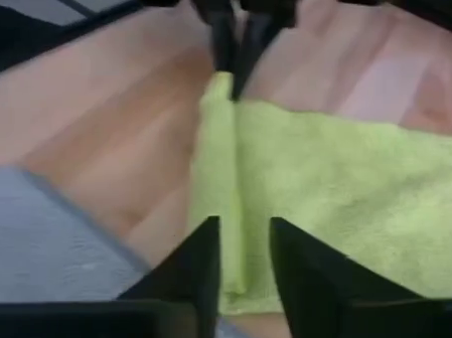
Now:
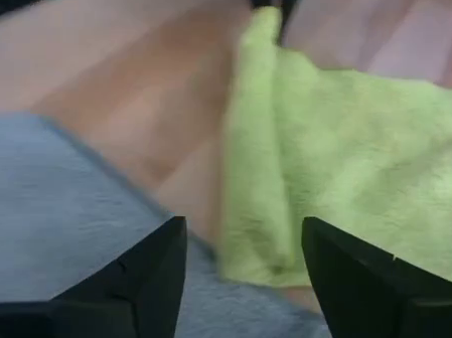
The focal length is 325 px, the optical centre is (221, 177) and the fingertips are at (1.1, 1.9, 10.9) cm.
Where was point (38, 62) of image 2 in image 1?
[30, 116]
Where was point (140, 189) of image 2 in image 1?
[114, 235]
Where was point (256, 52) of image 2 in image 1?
[214, 109]
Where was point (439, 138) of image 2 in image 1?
[398, 177]
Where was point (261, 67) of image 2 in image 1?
[220, 121]
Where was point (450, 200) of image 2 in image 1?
[402, 237]
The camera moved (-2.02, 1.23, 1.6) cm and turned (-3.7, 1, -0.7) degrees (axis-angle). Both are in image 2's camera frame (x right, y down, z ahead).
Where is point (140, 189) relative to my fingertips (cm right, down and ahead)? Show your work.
In image 1: (114, 235)
Lens distortion: small
Without the rotation = (114, 235) rotated by (3.7, -1, 0.7) degrees = (108, 213)
Parallax in x = 108 - 140 = -32 px
Pixels from centre = 108 - 221 = -113 px
Depth = (focal length · move right - pixels from centre · move ahead) / parallax = (325 · (-2.02) - (-113) · 1.6) / (-32) = (-656.5 - (-180.8)) / (-32) = -475.7 / (-32) = 14.9 cm
Right of the camera = (x - centre x) · depth / focal length = (140 - 221) · 14.9 / 325 = -3.7 cm
Down from the camera = (y - centre y) · depth / focal length = (189 - 177) · 14.9 / 325 = 0.6 cm
Offset = (right, down, depth) - fingertips = (-3.7, 0.6, 14.9) - (1.1, 1.9, 10.9) = (-4.8, -1.3, 4.0) cm
Would the fingertips close on that exact spot? no
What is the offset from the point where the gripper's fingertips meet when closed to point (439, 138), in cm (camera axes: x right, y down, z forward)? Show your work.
In image 1: (398, 177)
Lens distortion: small
Without the rotation = (398, 177) rotated by (3.7, -1, 0.7) degrees = (391, 158)
Parallax in x = 391 - 439 = -48 px
Pixels from centre = 391 - 221 = 170 px
Depth = (focal length · move right - pixels from centre · move ahead) / parallax = (325 · (-2.02) - 170 · 1.6) / (-48) = (-656.5 - 272) / (-48) = -928.5 / (-48) = 19.3 cm
Right of the camera ≈ 13.1 cm
Down from the camera ≈ -2.3 cm
Offset = (right, down, depth) - fingertips = (13.1, -2.3, 19.3) - (1.1, 1.9, 10.9) = (12.0, -4.2, 8.4) cm
Would the fingertips close on that exact spot? no
